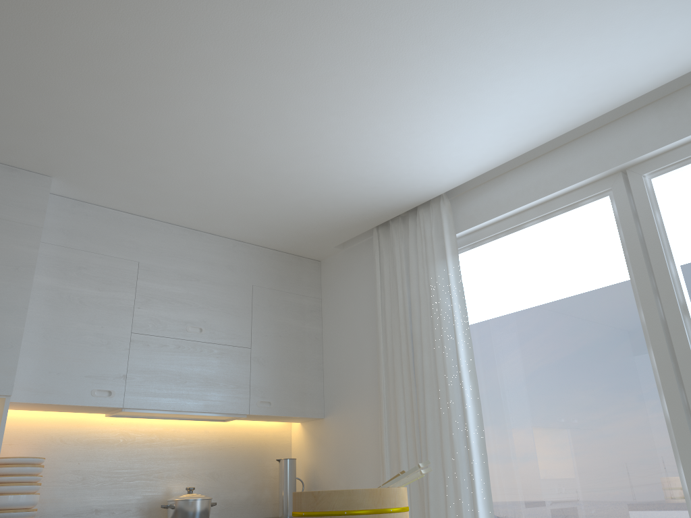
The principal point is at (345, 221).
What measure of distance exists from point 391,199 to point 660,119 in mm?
1511

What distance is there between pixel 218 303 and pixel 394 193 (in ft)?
4.43

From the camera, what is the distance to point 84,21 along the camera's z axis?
221 centimetres

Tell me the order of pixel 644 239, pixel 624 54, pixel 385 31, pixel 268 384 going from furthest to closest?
pixel 268 384 > pixel 644 239 > pixel 624 54 > pixel 385 31

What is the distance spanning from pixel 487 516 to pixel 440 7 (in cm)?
236

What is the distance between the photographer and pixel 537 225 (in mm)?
3267

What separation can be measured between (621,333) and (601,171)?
2.58 ft

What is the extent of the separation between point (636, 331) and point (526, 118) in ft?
3.66

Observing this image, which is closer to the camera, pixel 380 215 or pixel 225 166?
pixel 225 166

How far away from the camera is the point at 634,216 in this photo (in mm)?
2844

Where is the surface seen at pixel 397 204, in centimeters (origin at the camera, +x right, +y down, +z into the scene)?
(32, -11, 372)

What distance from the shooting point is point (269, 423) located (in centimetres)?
425

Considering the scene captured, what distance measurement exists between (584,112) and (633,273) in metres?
0.80

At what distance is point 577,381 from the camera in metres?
2.88

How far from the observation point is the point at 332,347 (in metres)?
4.22

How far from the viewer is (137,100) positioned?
266 cm

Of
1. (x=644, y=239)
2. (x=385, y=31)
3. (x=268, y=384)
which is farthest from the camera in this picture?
(x=268, y=384)

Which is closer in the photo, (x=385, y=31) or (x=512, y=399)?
(x=385, y=31)

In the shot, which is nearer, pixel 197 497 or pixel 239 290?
pixel 197 497

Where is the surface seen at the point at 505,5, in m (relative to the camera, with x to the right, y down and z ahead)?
(0.60, -0.80, 2.22)

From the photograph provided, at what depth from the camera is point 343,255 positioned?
4380 mm

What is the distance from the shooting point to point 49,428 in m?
3.34

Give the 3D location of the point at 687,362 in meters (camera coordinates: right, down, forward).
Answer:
(1.43, 0.59, 2.50)
